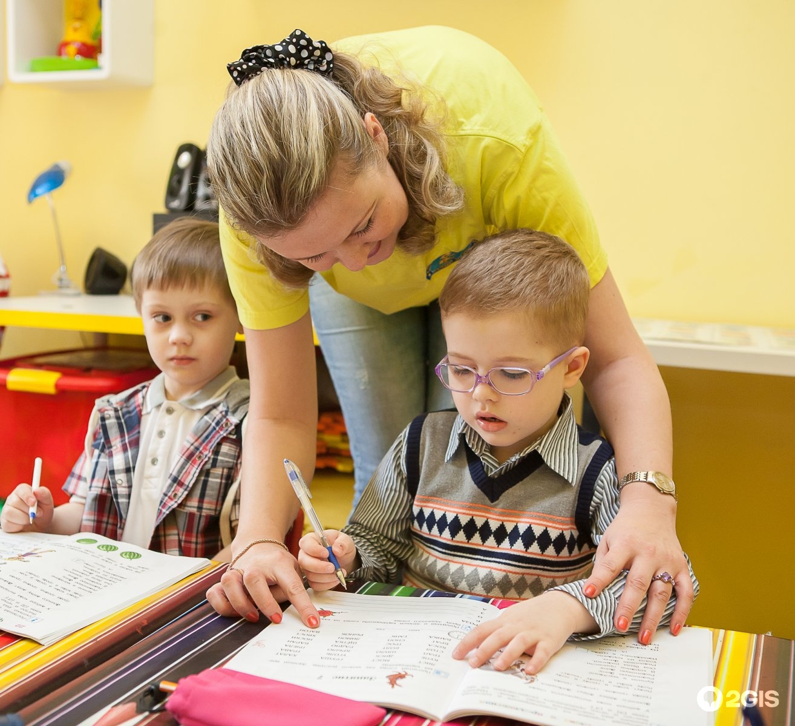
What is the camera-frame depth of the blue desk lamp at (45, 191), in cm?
234.4
